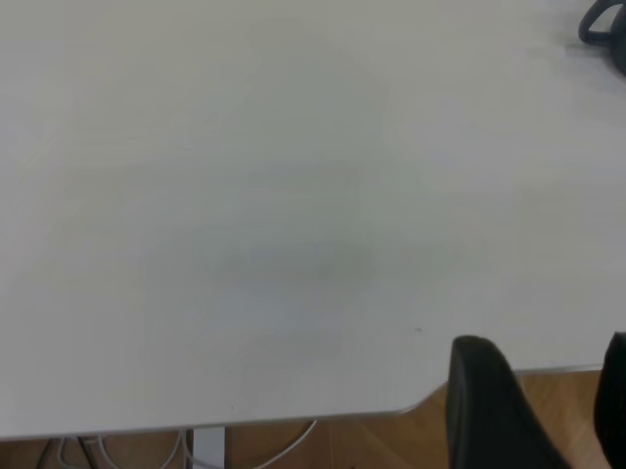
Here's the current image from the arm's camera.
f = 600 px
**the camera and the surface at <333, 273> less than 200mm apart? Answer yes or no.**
No

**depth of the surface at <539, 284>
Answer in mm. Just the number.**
473

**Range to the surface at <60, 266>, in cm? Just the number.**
47.7

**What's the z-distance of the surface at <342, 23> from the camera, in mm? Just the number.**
599

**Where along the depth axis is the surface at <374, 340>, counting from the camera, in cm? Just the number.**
45.1

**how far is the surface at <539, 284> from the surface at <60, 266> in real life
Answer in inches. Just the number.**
14.9

